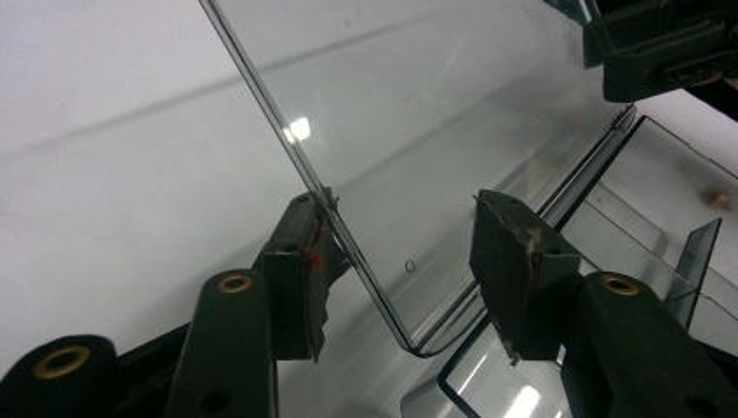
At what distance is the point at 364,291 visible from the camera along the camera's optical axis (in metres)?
0.145

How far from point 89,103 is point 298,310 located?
0.518 ft

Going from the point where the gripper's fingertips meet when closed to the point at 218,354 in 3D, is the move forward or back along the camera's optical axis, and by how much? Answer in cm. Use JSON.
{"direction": "back", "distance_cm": 5.9}

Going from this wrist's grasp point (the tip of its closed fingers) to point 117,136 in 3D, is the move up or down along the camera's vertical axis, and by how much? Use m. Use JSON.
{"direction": "up", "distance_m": 0.037}

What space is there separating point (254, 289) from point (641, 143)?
0.286 metres

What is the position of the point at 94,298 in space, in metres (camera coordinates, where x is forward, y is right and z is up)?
(0.122, -0.089, -0.029)

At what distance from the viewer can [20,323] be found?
0.113 metres

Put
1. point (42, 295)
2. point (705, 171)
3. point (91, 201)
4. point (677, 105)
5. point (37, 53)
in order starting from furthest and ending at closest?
point (677, 105) → point (705, 171) → point (37, 53) → point (91, 201) → point (42, 295)

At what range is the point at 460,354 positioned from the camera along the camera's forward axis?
3.58 inches

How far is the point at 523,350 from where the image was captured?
0.243ft

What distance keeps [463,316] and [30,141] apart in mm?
175

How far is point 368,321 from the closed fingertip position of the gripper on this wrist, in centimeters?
4.5

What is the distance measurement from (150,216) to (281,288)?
95 millimetres

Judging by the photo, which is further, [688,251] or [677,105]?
[677,105]

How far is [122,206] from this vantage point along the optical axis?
5.59 inches

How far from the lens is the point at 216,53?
20.6 centimetres

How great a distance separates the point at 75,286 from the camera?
12.2 centimetres

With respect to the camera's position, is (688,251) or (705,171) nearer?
(688,251)

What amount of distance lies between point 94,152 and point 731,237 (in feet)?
1.089

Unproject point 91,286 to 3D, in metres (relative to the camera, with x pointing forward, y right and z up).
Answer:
(0.123, -0.091, -0.026)

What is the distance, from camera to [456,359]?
0.092 meters

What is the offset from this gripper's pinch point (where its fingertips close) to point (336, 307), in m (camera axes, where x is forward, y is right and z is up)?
(0.027, -0.022, -0.030)

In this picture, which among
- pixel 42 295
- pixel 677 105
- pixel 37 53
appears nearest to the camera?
pixel 42 295

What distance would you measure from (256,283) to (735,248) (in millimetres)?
270

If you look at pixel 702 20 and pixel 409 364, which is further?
pixel 702 20

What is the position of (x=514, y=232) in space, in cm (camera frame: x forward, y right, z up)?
(7.9, 3.1, -0.5)

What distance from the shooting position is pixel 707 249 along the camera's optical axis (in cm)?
17.0
